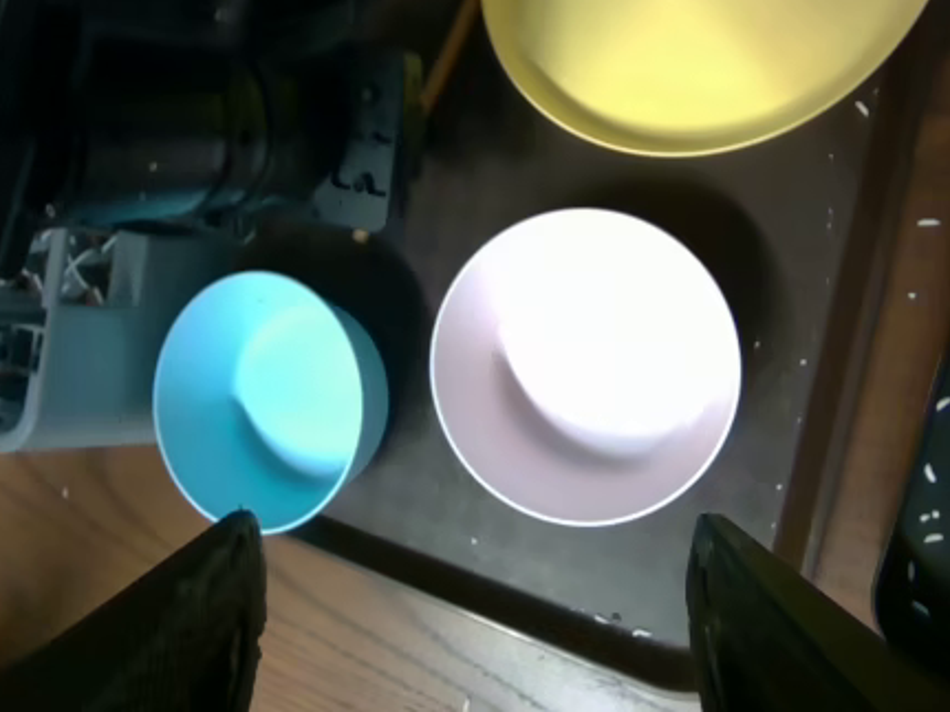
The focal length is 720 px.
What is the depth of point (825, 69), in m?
0.280
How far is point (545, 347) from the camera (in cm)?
31.3
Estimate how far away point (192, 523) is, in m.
0.399
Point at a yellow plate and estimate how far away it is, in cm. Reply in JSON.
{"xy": [686, 29], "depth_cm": 30.5}
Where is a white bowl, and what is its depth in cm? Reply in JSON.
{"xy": [585, 351], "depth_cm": 30.8}
